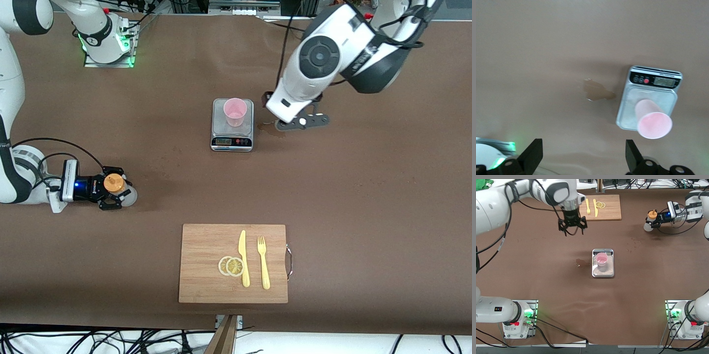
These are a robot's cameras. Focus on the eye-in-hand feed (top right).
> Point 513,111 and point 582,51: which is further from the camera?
point 513,111
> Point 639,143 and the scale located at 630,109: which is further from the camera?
point 639,143
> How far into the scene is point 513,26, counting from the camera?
35.6 cm
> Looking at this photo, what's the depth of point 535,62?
39.3 cm
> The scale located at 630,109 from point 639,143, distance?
18.1 cm
